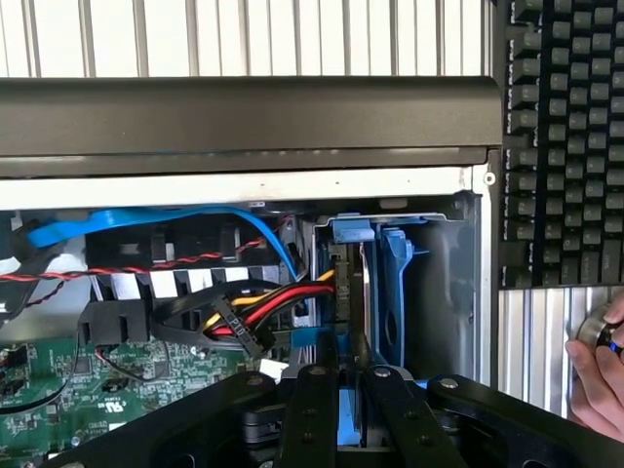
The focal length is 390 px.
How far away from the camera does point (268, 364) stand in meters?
0.247

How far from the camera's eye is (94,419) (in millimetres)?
296

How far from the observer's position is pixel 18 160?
0.443 feet

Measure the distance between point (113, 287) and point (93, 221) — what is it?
0.259 ft

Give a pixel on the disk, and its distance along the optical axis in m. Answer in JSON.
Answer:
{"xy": [342, 283], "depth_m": 0.169}

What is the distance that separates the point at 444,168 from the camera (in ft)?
0.496

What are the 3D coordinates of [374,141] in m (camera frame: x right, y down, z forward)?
(0.024, -0.037, 0.146)

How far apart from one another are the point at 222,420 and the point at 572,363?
1.238 ft

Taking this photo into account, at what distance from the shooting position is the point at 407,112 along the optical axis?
0.147 metres

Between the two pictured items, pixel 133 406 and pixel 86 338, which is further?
pixel 133 406

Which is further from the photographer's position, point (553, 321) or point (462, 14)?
point (553, 321)

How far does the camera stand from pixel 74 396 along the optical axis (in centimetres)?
29.3

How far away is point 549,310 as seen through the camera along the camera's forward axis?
352 millimetres

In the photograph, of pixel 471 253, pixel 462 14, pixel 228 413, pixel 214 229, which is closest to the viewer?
pixel 228 413

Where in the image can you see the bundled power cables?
[258, 318]

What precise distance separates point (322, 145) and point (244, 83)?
3.8 cm

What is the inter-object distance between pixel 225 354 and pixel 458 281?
19.4 cm

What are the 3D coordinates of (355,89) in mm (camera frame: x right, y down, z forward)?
(17, -57, 147)

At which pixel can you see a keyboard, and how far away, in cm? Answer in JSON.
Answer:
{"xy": [565, 136], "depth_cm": 30.0}

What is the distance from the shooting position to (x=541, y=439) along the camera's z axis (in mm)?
80
